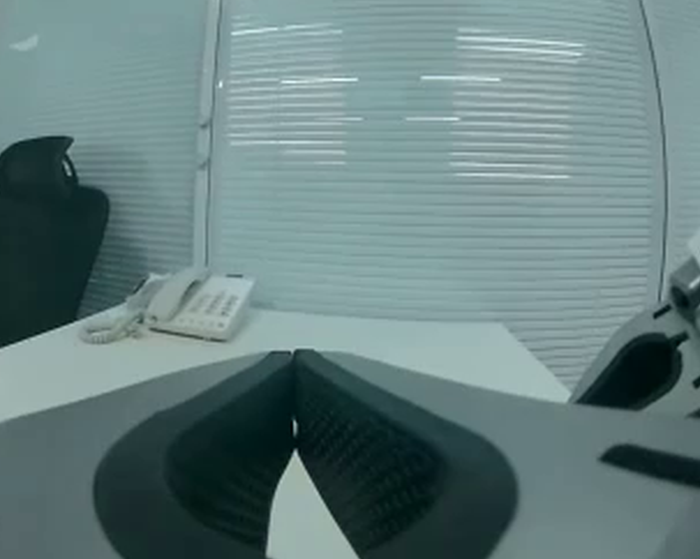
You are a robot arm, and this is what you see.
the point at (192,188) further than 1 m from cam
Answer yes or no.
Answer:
no
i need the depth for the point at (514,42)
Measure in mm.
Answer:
661 mm
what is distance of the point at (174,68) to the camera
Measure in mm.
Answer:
701 mm
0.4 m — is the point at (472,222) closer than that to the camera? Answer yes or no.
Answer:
no
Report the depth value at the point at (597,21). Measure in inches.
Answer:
25.0 in
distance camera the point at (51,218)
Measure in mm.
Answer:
653 mm
